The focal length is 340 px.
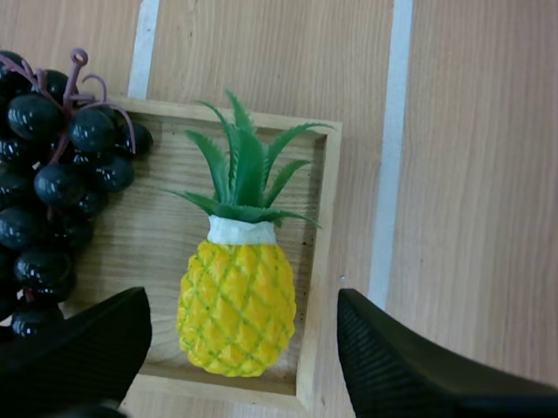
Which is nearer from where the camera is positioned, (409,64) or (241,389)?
(241,389)

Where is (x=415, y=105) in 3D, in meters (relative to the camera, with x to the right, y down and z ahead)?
(0.084, -0.067, 0.210)

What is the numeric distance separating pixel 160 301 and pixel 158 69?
146 mm

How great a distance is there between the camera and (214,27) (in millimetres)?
216

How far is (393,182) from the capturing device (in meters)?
0.209

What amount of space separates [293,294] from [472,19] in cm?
20.5

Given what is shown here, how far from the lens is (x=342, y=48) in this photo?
213 millimetres

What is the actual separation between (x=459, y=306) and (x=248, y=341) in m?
0.138

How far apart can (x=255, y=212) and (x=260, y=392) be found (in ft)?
0.336

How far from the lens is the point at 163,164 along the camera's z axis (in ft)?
0.668

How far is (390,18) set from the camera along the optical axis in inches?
8.39

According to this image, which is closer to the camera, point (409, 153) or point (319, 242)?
point (319, 242)

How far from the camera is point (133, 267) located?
0.662 feet

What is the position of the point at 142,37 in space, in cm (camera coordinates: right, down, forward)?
(-9.0, -11.4, 21.7)

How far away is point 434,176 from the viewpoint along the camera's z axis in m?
0.208

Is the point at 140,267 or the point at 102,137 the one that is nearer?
the point at 102,137

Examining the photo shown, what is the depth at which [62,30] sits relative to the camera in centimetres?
21.8
